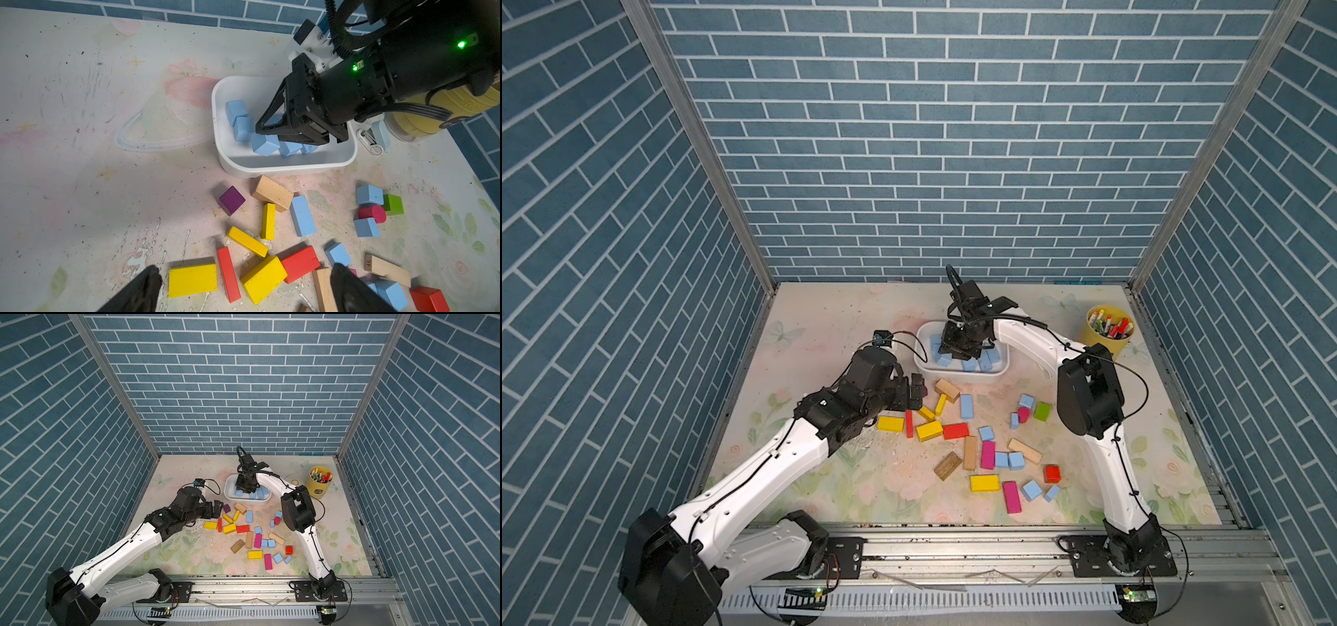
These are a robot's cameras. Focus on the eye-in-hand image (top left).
Q: Please say distance from gripper finger tip until the purple cube seen at <232, 199>. Measure in millimeters. Just the number.
A: 166
Q: What left-right shift would put the TCP in line with the wooden block seen at <271, 193>? Measure in millimeters. Just the number. Positive means right.
A: 43
Q: Would the gripper still be short of the wooden block seen at <271, 193> after advancing 100 mm in the direction it points? (yes/no)
A: yes
